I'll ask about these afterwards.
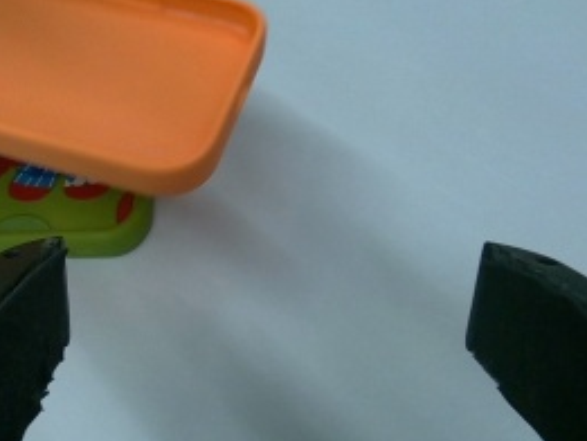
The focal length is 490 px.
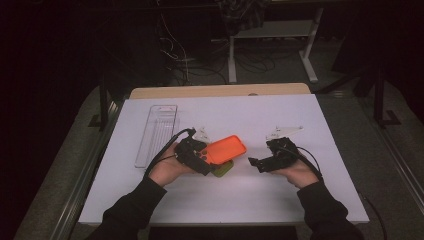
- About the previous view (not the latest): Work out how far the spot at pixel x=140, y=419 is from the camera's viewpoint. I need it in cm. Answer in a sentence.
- The spot at pixel x=140, y=419 sits about 15.3 cm away.
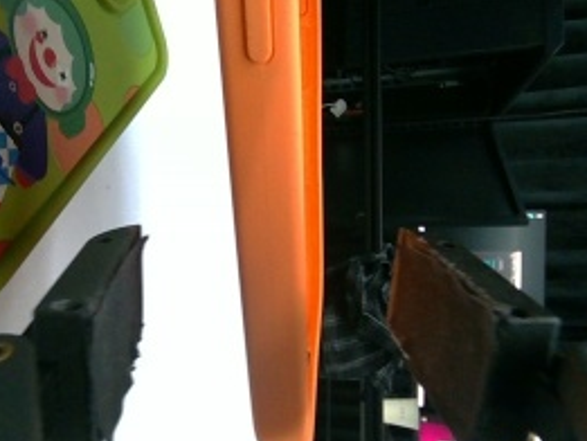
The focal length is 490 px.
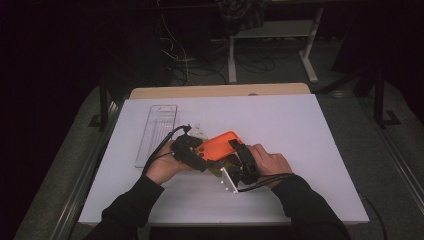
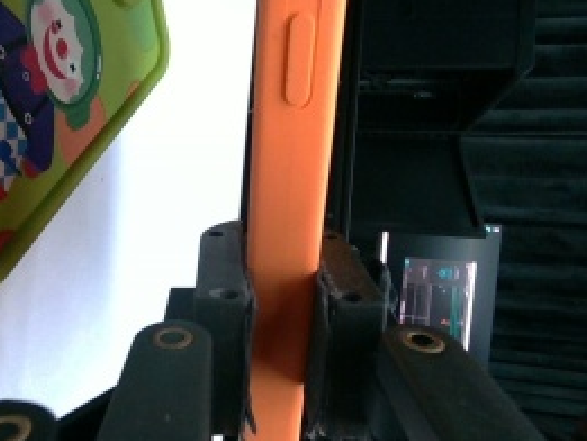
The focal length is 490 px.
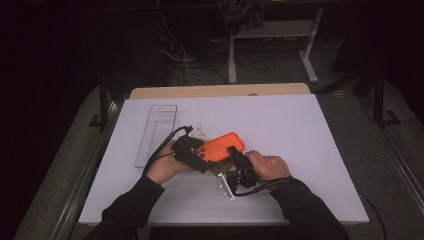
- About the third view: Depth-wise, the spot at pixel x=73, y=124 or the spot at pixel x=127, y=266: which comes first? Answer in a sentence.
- Pretty sure it's the spot at pixel x=127, y=266.
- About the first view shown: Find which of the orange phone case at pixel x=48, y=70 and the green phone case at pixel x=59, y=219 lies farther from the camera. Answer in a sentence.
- The more distant is the green phone case.
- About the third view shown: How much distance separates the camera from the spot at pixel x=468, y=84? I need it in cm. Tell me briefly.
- Roughly 170.9 cm from the viewpoint.
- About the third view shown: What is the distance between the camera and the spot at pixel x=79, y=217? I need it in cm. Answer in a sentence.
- It's 16.4 cm away.
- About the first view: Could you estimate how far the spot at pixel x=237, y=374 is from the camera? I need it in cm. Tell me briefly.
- About 16.3 cm from the camera.
